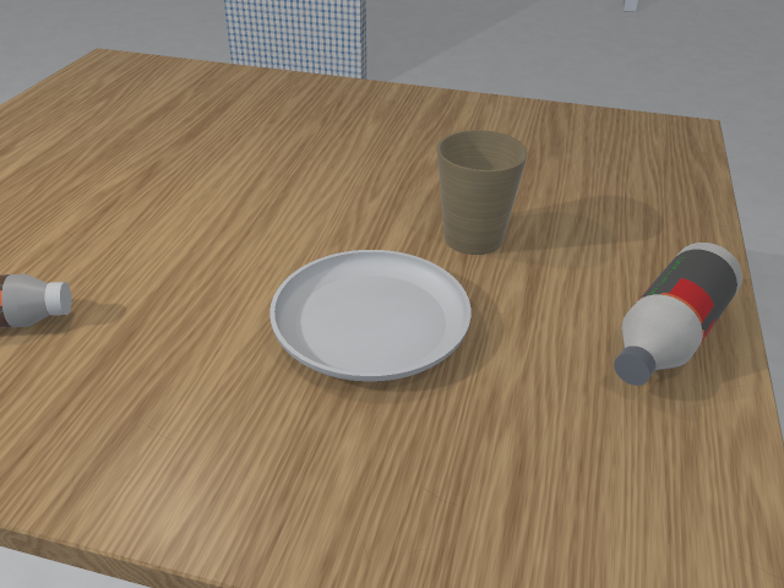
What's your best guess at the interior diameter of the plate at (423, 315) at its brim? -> about 174 mm
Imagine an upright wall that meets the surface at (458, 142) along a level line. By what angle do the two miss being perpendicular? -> about 82°
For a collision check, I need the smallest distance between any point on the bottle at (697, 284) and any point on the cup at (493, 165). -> about 161 mm
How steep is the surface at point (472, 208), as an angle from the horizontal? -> about 83°
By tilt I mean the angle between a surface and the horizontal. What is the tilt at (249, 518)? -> about 0°
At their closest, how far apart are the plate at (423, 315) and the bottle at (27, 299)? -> about 186 mm
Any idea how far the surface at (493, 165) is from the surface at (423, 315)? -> about 200 mm
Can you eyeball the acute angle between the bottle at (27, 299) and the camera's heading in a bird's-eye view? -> about 84°
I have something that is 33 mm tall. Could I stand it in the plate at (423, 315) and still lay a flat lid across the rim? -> no
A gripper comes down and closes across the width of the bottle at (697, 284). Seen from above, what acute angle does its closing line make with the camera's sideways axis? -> about 38°
